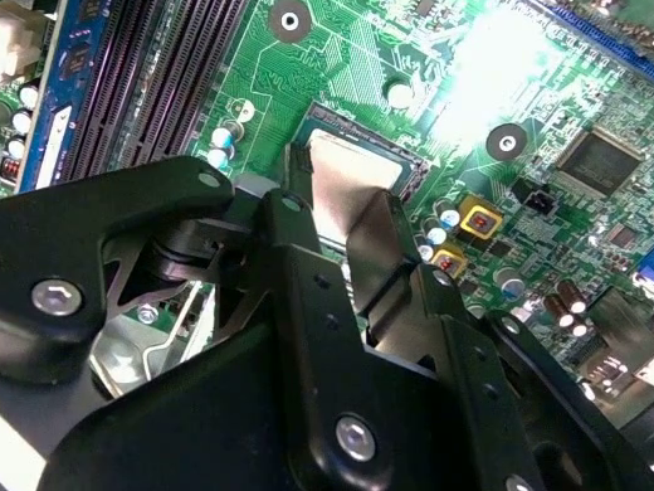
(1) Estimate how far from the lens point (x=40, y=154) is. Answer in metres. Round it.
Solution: 0.13
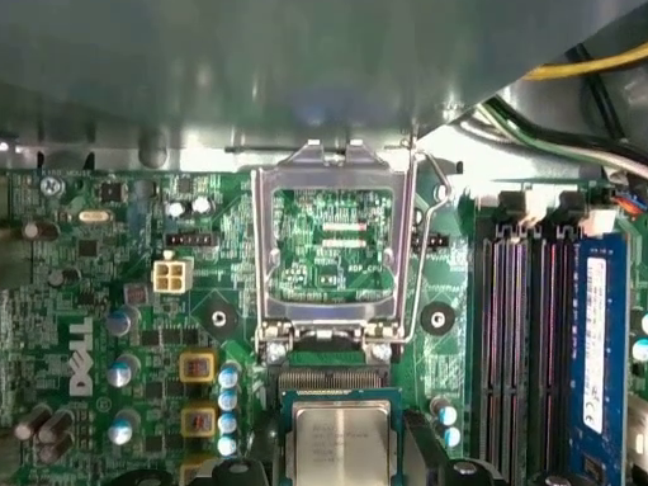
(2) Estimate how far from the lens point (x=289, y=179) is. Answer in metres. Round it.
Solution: 0.15
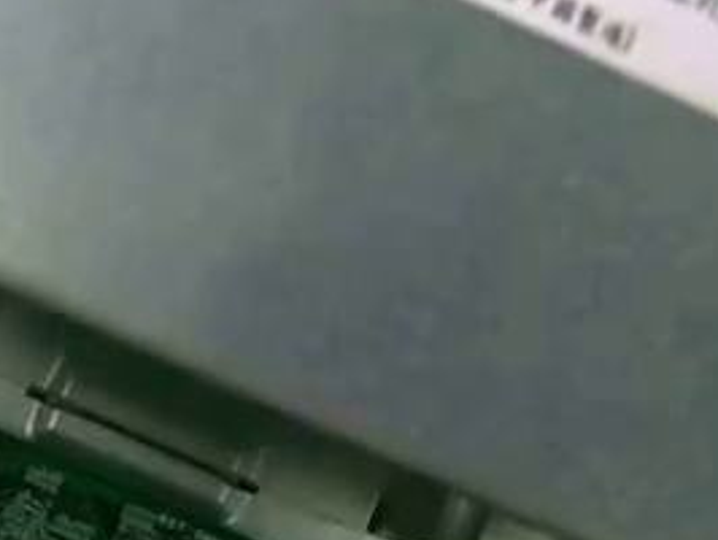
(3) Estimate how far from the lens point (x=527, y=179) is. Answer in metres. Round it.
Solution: 0.05
